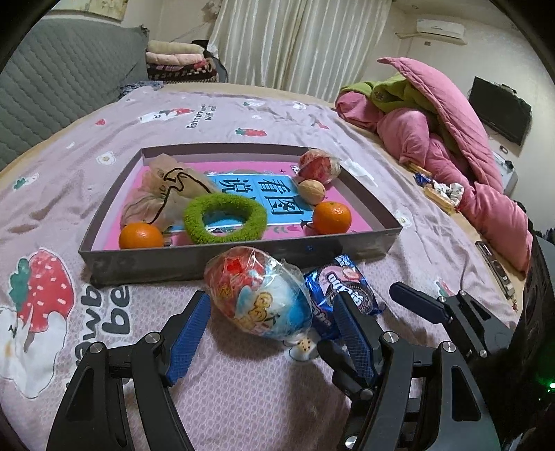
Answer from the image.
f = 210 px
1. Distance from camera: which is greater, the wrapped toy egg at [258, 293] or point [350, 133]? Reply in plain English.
Point [350, 133] is the farther one.
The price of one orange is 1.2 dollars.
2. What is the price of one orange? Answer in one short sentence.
One orange costs 1.2 dollars.
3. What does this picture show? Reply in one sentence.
A robot gripper with blue-tipped fingers is at a patterned bed, near a patterned orange and teal rounded object and a dark tray holding colourful items, with a window and pink bedding behind.
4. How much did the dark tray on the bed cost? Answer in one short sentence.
The photo can't tell us what the tray cost.
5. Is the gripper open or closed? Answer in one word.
Open
